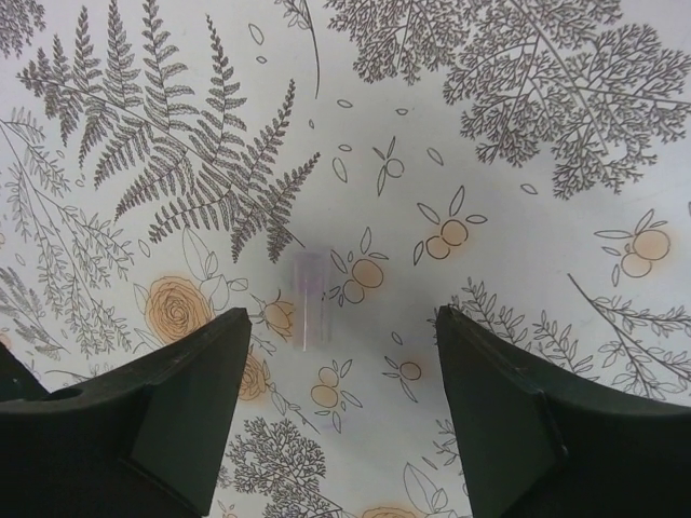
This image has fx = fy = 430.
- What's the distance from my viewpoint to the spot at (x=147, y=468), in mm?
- approximately 74 millimetres
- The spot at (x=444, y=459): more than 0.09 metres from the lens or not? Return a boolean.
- true
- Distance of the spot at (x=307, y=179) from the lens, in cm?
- approximately 16.5 centimetres
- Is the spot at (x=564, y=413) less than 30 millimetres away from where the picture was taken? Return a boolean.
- false
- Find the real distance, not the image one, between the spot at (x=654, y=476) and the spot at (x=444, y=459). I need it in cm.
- approximately 13.9 centimetres
